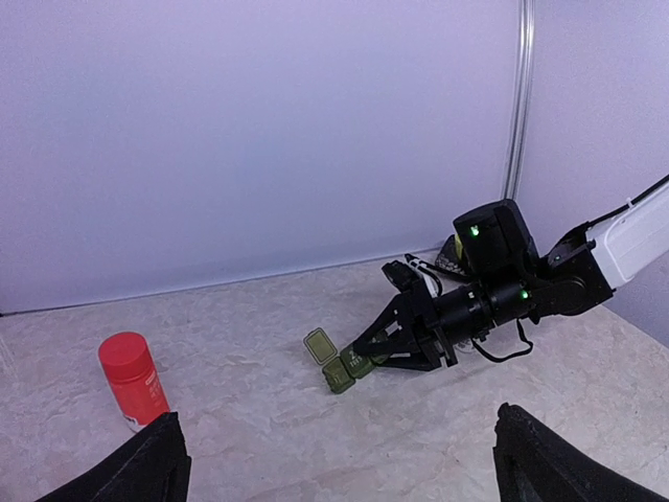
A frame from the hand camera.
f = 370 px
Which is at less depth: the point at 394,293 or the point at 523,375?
point at 523,375
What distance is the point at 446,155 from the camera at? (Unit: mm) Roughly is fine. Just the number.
759
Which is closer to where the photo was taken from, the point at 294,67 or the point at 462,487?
point at 462,487
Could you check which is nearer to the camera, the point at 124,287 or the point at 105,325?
point at 105,325
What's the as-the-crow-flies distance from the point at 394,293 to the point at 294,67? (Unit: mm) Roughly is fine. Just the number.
421
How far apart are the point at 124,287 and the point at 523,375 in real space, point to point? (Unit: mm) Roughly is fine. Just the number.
659
